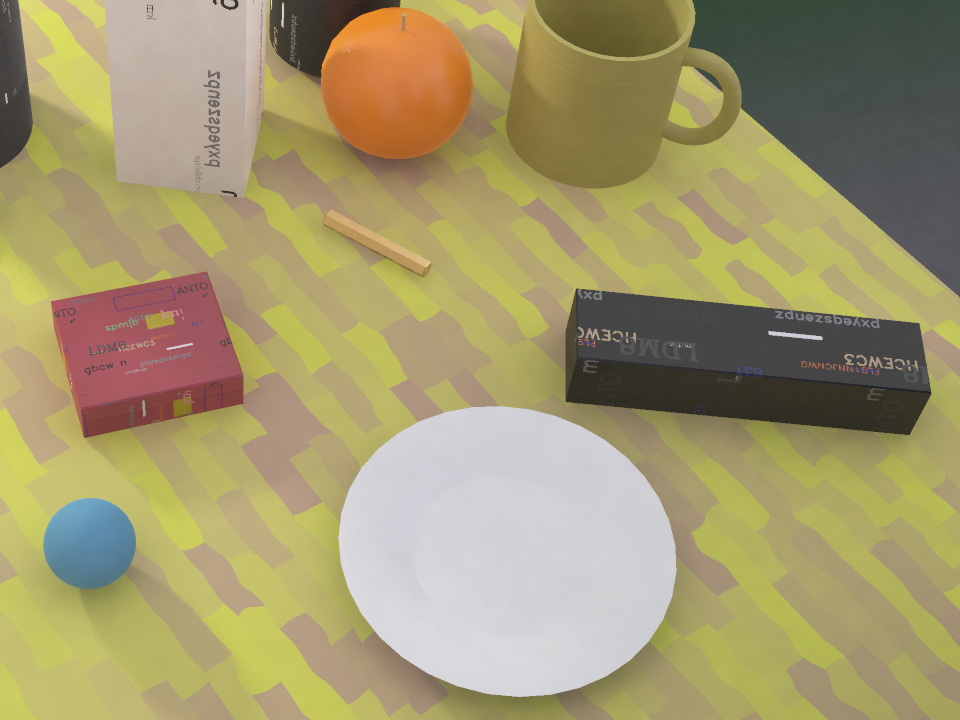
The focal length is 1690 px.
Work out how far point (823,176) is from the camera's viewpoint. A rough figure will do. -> About 224 centimetres from the camera.
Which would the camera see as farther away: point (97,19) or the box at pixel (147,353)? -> Point (97,19) is more distant.
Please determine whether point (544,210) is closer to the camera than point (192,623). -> no
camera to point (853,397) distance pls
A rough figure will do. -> Point (853,397) sits about 84 centimetres away.
